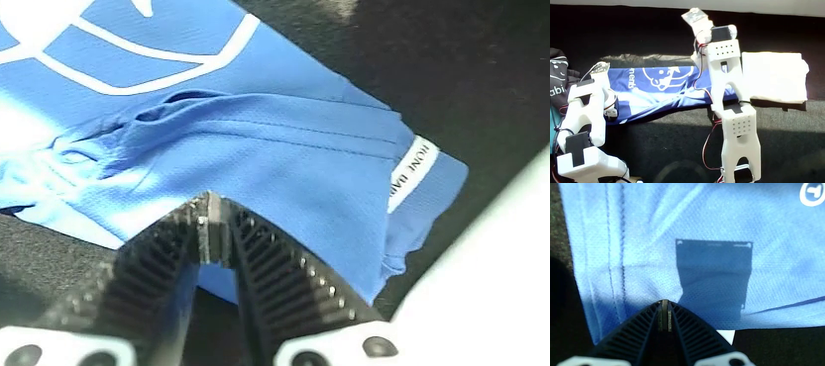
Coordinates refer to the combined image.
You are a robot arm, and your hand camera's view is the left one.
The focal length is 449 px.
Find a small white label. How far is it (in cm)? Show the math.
Position in the image: (414, 173)
Endpoints: (388, 206), (429, 142)
Apparent span = √((429 - 388)² + (206 - 142)²) = 76 px
Actual span ≈ 3.2 cm
Depth = focal length · actual span / apparent span = 449 · 3.2 / 76 = 18.9 cm
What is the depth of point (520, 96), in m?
0.207
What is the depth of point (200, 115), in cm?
19.1
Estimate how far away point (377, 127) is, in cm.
19.0
